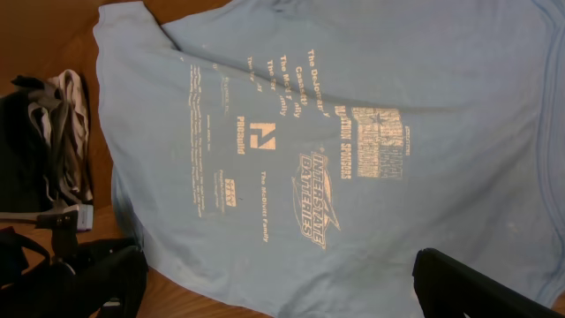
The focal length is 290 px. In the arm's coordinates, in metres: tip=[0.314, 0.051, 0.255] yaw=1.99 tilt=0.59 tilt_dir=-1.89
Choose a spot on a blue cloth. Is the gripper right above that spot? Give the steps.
Blue cloth: pixel (334, 132)
Going straight down, the gripper lands at: (382, 178)
Error right in the picture ≈ -0.059 m
Error up in the picture ≈ 0.055 m
Picture right, in the arm's axes = (cos(yaw), sin(yaw)) = (cos(1.99), sin(1.99)) = (-0.407, 0.913)
Picture up, in the arm's axes = (-sin(yaw), cos(yaw)) = (-0.913, -0.407)
Move = error right × picture right + error up × picture up = -0.059 × (-0.407, 0.913) + 0.055 × (-0.913, -0.407) = (-0.026, -0.076) m
New position = tip + move = (0.314, 0.051) + (-0.026, -0.076) = (0.288, -0.025) m
Distance to move = √((-0.026)² + (-0.076)²) = 0.080 m
Lined up (within 0.02 m)? 0.080 ≥ 0.02, so no
